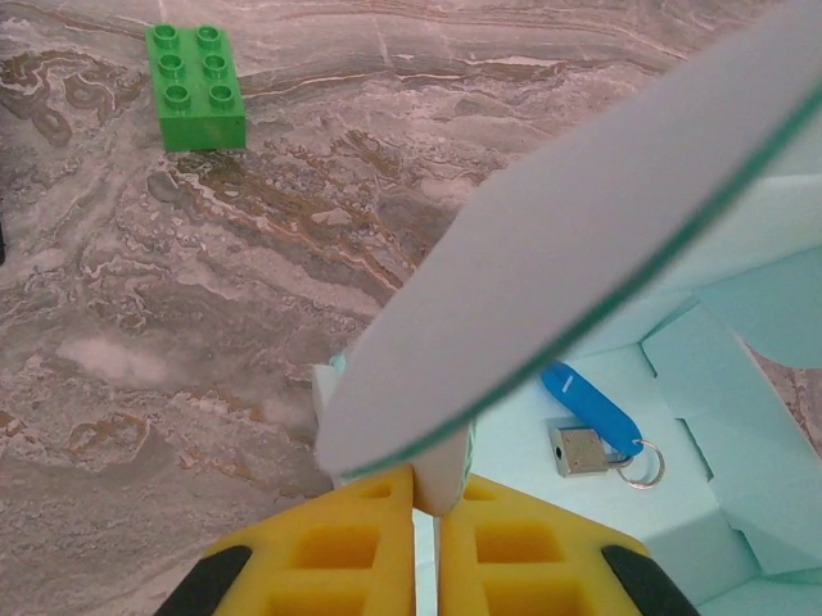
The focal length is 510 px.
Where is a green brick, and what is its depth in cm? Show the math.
Location: (198, 96)
Edge pixels: (188, 28), (206, 149)
Apparent span = sqrt((206 - 188)^2 + (149 - 28)^2) = 122 px
True span: about 5.1 cm
Depth = focal length * true span / apparent span = 510 * 5.1 / 122 = 21.3 cm
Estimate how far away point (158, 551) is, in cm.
14.8
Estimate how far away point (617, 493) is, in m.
0.196
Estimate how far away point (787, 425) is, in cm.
18.5
